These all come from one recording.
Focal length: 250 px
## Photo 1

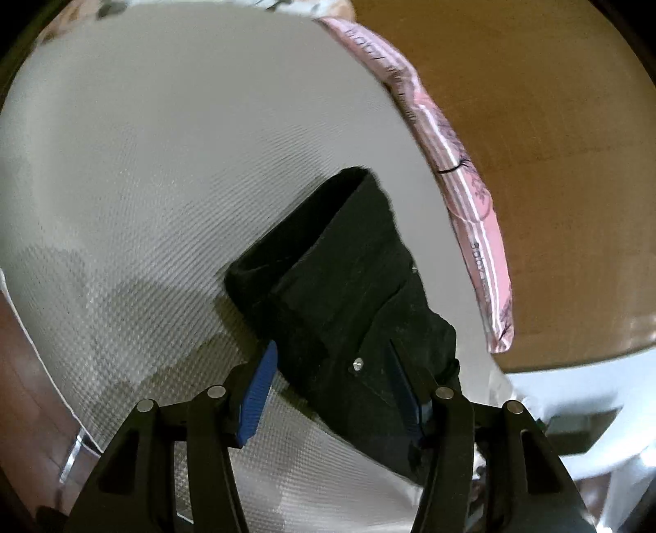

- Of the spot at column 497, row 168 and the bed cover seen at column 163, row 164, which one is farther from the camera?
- the spot at column 497, row 168
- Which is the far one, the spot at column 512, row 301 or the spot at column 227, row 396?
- the spot at column 512, row 301
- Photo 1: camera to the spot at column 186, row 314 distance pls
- about 153 mm
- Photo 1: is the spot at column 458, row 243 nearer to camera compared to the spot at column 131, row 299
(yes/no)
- no
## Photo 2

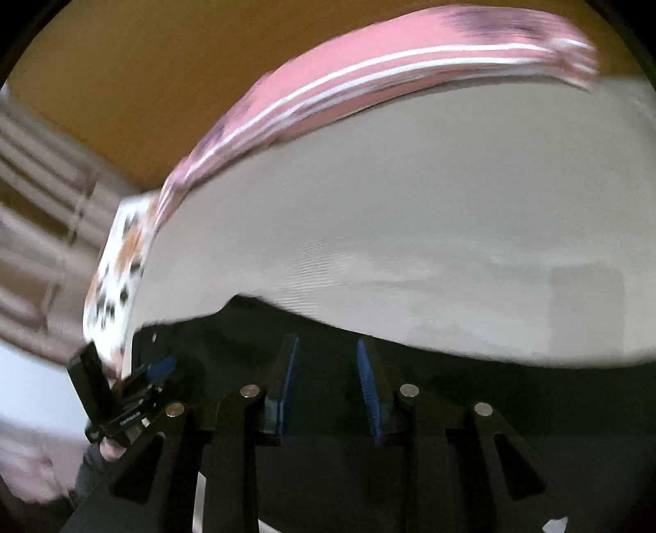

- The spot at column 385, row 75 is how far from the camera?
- about 239 mm
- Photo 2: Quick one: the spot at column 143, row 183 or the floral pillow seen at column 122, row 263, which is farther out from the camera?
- the spot at column 143, row 183
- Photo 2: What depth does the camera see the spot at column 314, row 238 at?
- about 275 mm
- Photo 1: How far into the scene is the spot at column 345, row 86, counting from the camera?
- about 321 mm
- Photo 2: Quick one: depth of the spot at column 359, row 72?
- about 248 mm
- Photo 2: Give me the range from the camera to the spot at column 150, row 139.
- about 638 mm
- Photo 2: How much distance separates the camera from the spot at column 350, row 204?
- about 262 mm
